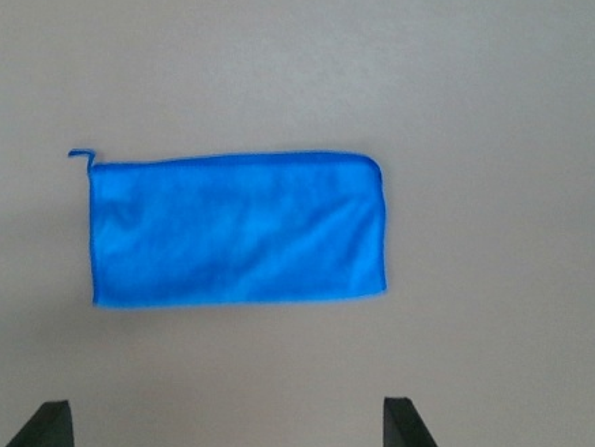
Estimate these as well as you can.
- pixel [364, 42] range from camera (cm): 50.1
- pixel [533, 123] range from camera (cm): 52.8
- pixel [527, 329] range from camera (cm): 56.7
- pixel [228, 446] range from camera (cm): 56.3
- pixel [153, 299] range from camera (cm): 52.6
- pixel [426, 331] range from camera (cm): 55.9
